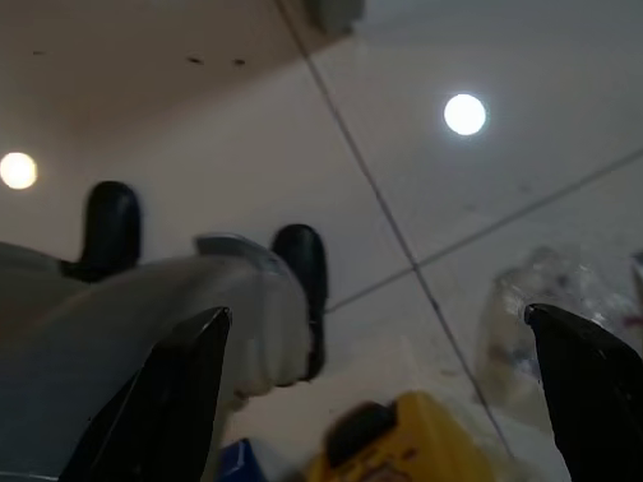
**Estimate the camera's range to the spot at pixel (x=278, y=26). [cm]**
Roughly 60.4 cm

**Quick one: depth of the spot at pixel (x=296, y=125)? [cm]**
Roughly 62.2 cm

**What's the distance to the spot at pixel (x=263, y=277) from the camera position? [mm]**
Roughly 287 mm

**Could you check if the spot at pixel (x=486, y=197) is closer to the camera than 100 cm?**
Yes

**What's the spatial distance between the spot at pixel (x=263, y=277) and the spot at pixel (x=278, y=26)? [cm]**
Roughly 41.9 cm

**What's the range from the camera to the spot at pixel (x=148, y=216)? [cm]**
Roughly 64.7 cm

